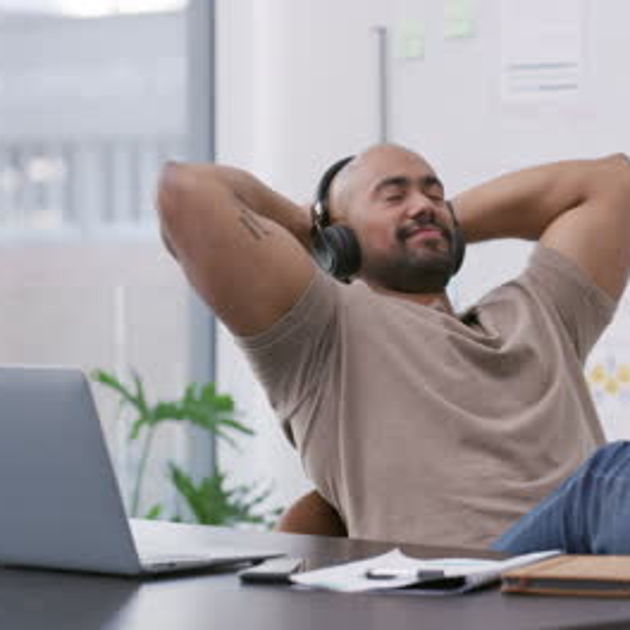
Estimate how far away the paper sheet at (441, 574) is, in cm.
255.8
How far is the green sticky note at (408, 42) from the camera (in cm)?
560.0
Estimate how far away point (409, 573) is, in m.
2.550
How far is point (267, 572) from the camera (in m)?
2.586
